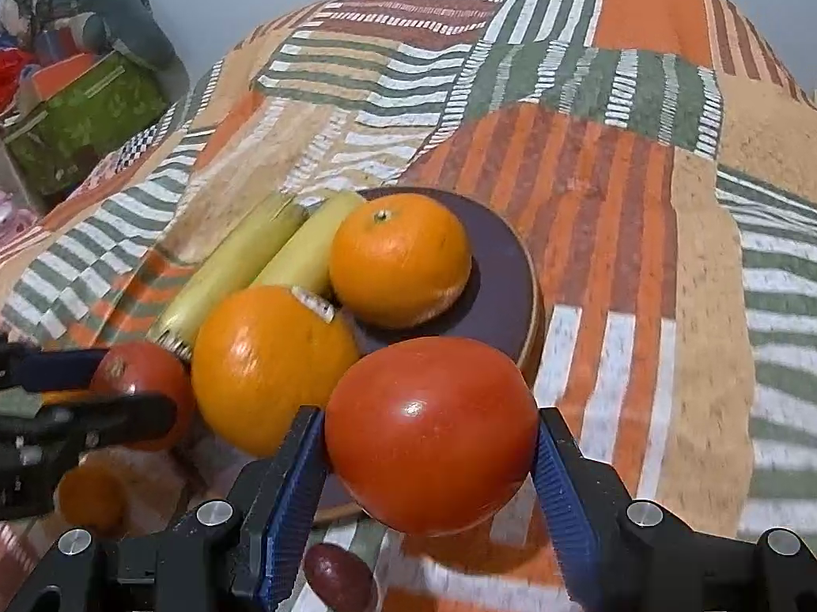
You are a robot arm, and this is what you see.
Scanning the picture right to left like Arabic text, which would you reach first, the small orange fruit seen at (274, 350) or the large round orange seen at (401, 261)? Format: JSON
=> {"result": "the large round orange"}
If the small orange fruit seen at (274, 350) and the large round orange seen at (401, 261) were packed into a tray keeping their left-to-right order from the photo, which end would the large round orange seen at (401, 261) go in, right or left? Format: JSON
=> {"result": "right"}
